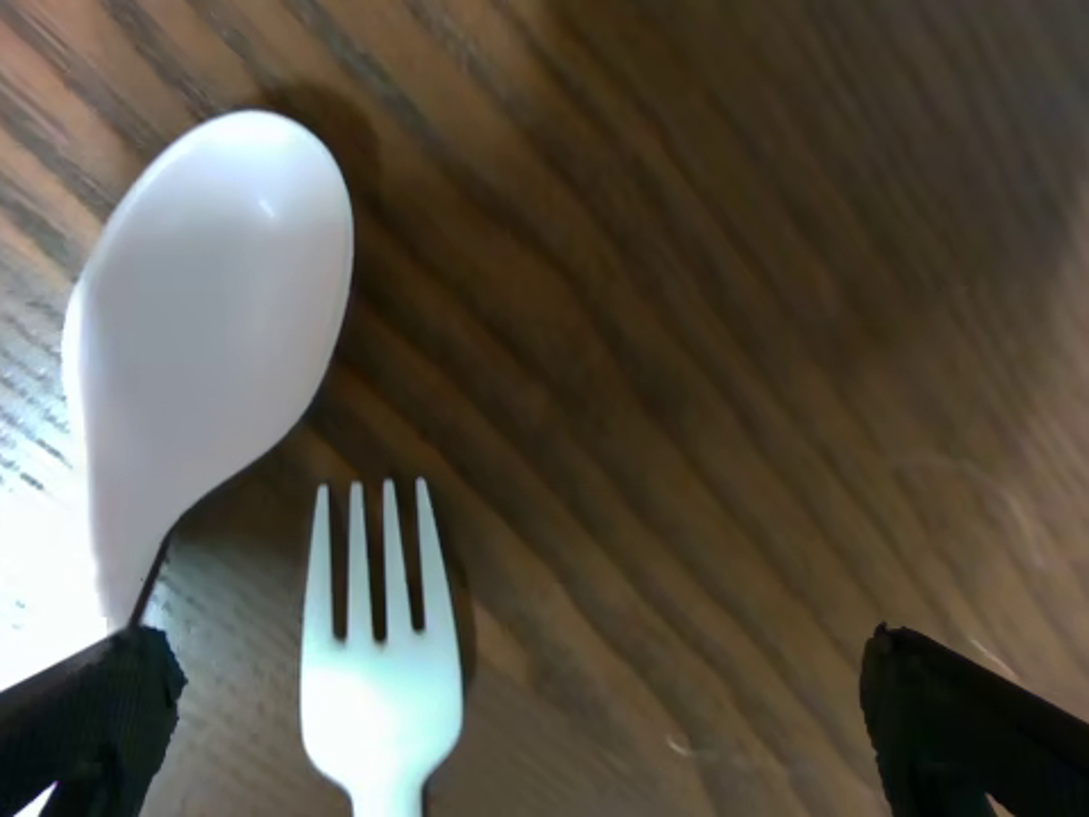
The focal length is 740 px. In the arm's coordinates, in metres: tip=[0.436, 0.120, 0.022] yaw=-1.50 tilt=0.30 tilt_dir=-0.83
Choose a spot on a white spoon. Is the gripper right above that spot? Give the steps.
White spoon: at (205, 307)
Spot straight below the gripper: (462, 558)
Error right in the picture ≈ -0.036 m
Error up in the picture ≈ 0.045 m
Picture right, in the arm's axes = (cos(yaw), sin(yaw)) = (cos(-1.50), sin(-1.50)) = (0.071, -0.997)
Picture up, in the arm's axes = (-sin(yaw), cos(yaw)) = (0.997, 0.071)
Move = error right · picture right + error up · picture up = -0.036 · (0.071, -0.997) + 0.045 · (0.997, 0.071) = (0.042, 0.039) m
Target = tip + move = (0.436, 0.120) + (0.042, 0.039) = (0.478, 0.159) m
Distance to move = √(0.042² + 0.039²) = 0.057 m
Lined up (within 0.02 m)? 0.057 ≥ 0.02, so no
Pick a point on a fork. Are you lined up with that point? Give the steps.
Fork: at (377, 684)
Spot straight below the gripper: (462, 558)
Error right in the picture ≈ -0.015 m
Error up in the picture ≈ -0.019 m
Picture right, in the arm's axes = (cos(yaw), sin(yaw)) = (cos(-1.50), sin(-1.50)) = (0.071, -0.997)
Picture up, in the arm's axes = (-sin(yaw), cos(yaw)) = (0.997, 0.071)
Move = error right · picture right + error up · picture up = -0.015 · (0.071, -0.997) + (-0.019) · (0.997, 0.071) = (-0.020, 0.014) m
Target = tip + move = (0.436, 0.120) + (-0.020, 0.014) = (0.416, 0.134) m
Distance to move = √((-0.020)² + 0.014²) = 0.024 m
Lined up (within 0.02 m)? 0.024 ≥ 0.02, so no
